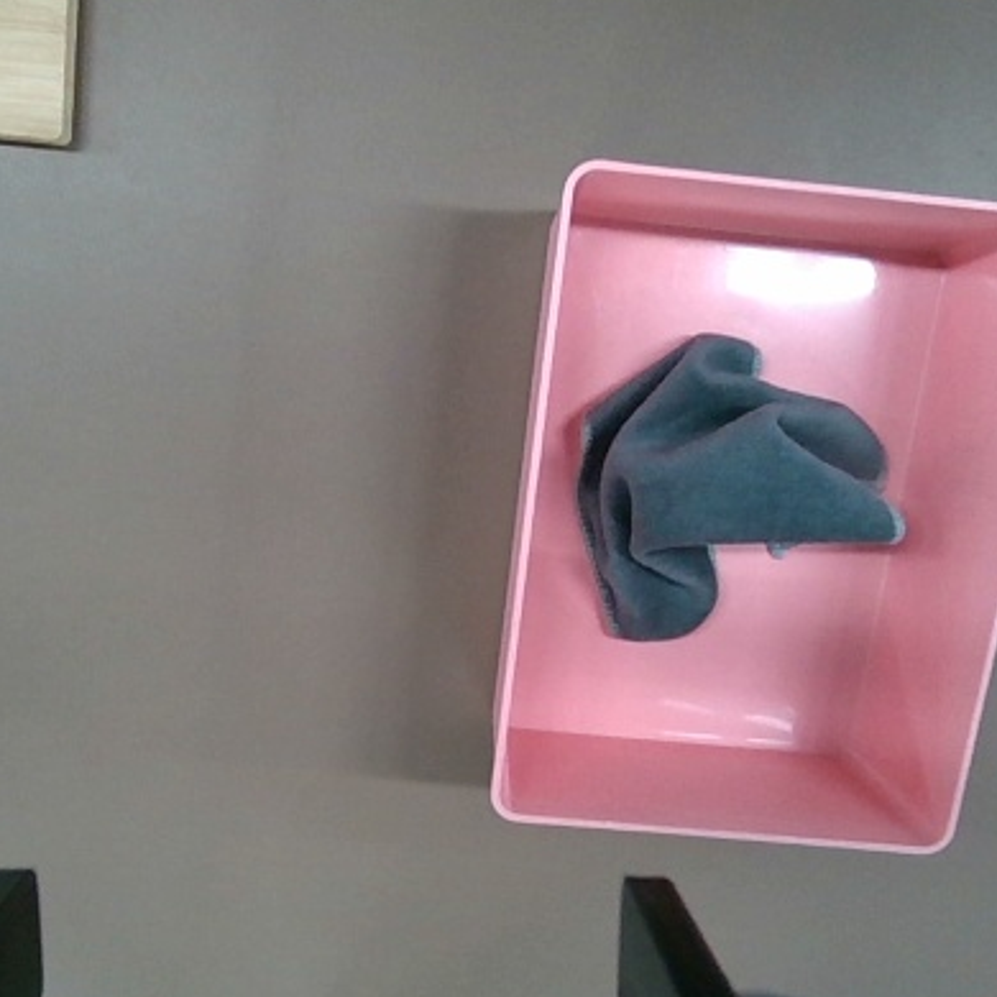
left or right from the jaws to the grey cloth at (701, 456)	right
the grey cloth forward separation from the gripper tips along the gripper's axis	35.0 centimeters
